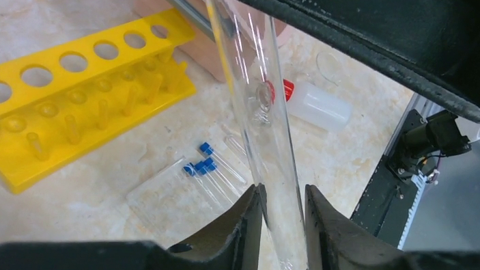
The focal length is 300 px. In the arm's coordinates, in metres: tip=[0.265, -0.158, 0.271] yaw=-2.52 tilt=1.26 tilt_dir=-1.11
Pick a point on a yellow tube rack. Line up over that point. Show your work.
Yellow tube rack: at (128, 53)
Where the gripper would land: (282, 192)
Error right in the image ≈ -0.097 m
Error up in the image ≈ 0.167 m
Image right, in the arm's axes = (cos(yaw), sin(yaw)) = (cos(-2.52), sin(-2.52)) = (-0.813, -0.582)
Image up, in the arm's axes = (-sin(yaw), cos(yaw)) = (0.582, -0.813)
Move = error right × image right + error up × image up = -0.097 × (-0.813, -0.582) + 0.167 × (0.582, -0.813) = (0.176, -0.079) m
Goal = tip + move = (0.265, -0.158) + (0.176, -0.079) = (0.441, -0.237) m
Distance to move = √(0.176² + (-0.079)²) = 0.193 m
Lined up before moving (within 0.02 m)? 0.193 ≥ 0.02, so no
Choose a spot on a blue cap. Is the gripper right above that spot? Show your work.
Blue cap: at (206, 149)
Where the gripper would land: (282, 192)
Error right in the image ≈ 0.012 m (as if seen from straight overhead; perspective puts the point's pixel left of the landing spot)
Error up in the image ≈ 0.112 m
Image right, in the arm's axes = (cos(yaw), sin(yaw)) = (cos(-2.52), sin(-2.52)) = (-0.813, -0.582)
Image up, in the arm's axes = (-sin(yaw), cos(yaw)) = (0.582, -0.813)
Move = error right × image right + error up × image up = 0.012 × (-0.813, -0.582) + 0.112 × (0.582, -0.813) = (0.055, -0.098) m
Goal = tip + move = (0.265, -0.158) + (0.055, -0.098) = (0.320, -0.256) m
Distance to move = √(0.055² + (-0.098)²) = 0.112 m
Lined up (within 0.02 m)? 0.112 ≥ 0.02, so no
